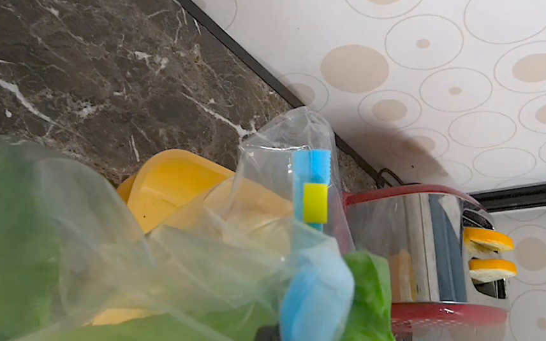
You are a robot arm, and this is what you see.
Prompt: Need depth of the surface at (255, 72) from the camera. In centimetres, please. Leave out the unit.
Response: 61.3

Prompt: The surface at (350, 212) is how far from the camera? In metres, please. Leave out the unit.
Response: 0.664

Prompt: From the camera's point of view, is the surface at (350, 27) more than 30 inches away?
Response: no

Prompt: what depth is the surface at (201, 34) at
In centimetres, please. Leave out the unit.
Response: 54.3

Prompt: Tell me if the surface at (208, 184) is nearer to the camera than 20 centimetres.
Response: no

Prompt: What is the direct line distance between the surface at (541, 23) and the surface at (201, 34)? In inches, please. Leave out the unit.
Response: 16.9

